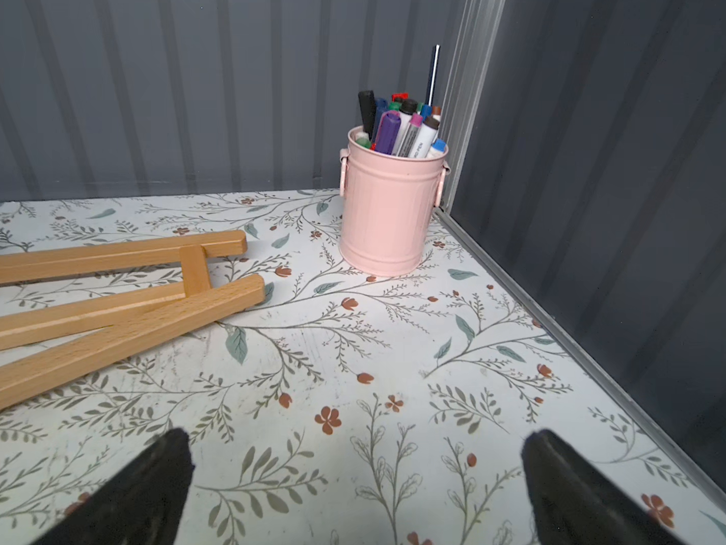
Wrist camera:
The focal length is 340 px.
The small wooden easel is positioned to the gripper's left.
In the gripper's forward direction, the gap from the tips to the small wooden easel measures 126 millimeters.
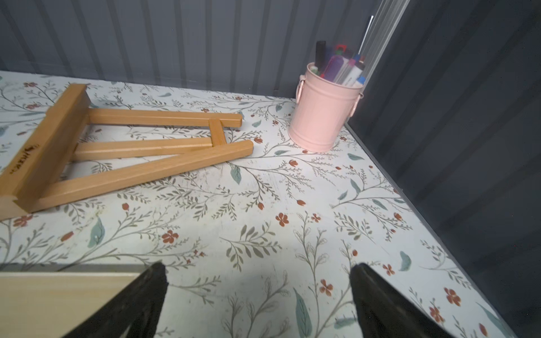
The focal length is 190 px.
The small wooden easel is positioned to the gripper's left.
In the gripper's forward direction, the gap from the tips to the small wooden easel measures 86 millimeters.
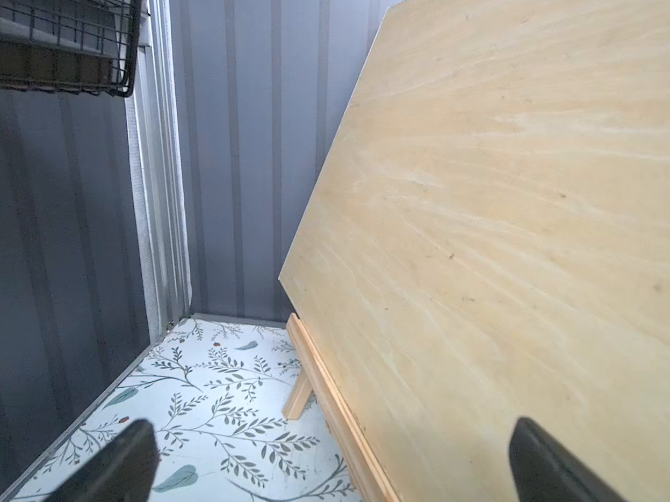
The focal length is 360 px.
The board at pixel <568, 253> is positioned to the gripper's right.
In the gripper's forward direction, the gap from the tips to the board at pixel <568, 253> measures 62 millimeters.
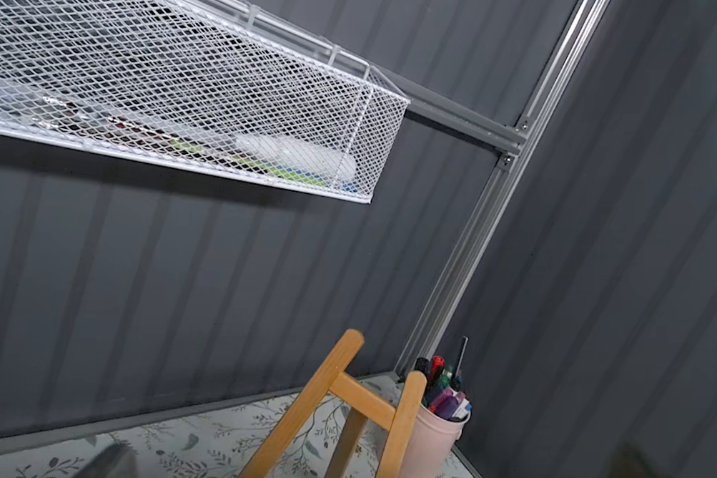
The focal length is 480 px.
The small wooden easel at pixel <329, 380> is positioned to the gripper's left.
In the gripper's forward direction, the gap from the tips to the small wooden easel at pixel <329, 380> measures 255 millimeters.
